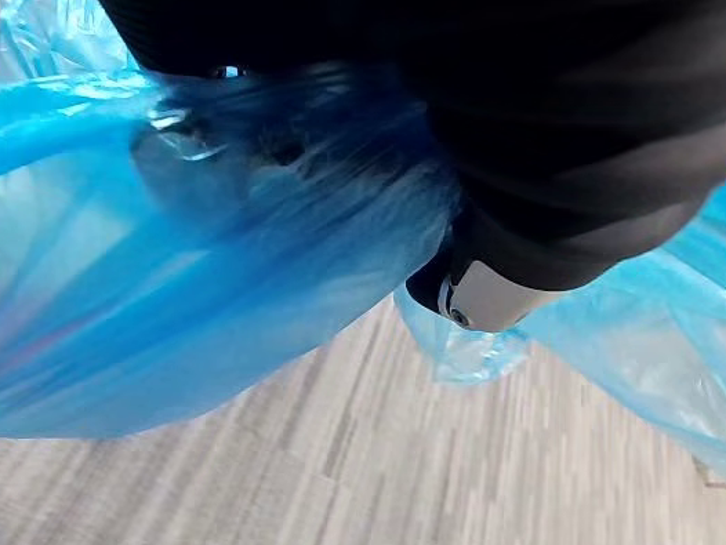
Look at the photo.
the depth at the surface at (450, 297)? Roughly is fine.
0.11 m
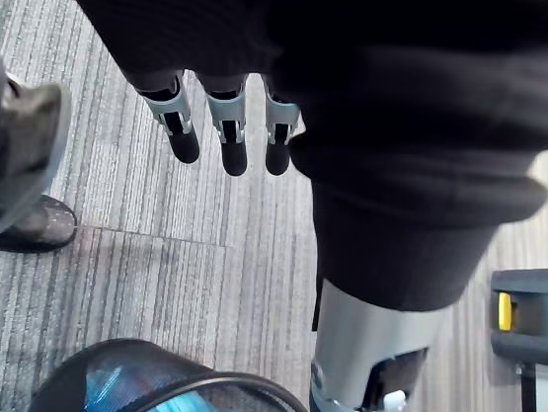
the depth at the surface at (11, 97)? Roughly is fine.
0.20 m
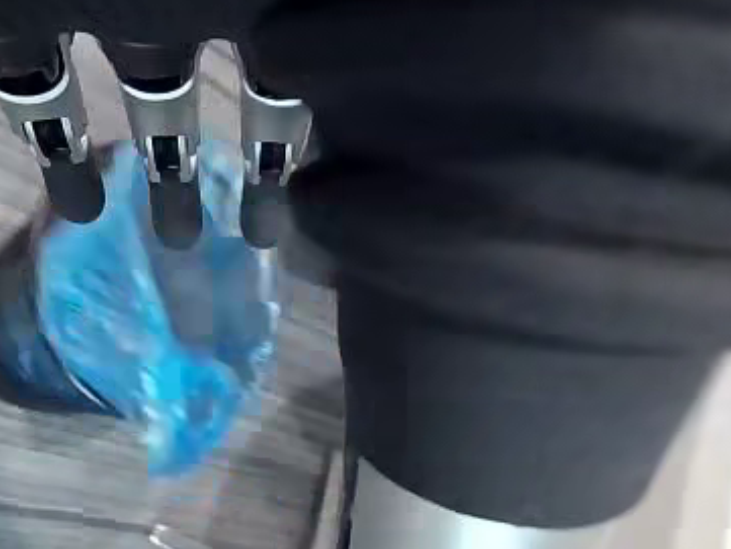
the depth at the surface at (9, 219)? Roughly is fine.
0.58 m
